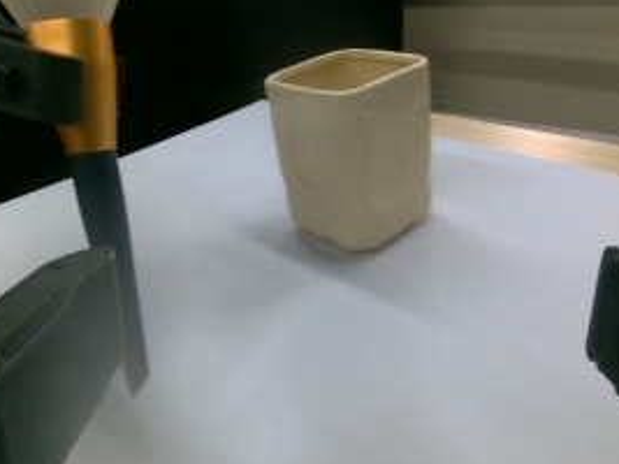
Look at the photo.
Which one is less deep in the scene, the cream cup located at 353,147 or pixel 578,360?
pixel 578,360
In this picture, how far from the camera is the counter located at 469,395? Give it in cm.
22.2 centimetres
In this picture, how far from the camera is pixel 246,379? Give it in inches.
9.9 inches
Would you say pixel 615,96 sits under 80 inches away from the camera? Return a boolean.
true
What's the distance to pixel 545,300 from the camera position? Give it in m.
0.265 metres
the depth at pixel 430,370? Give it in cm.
23.8 centimetres
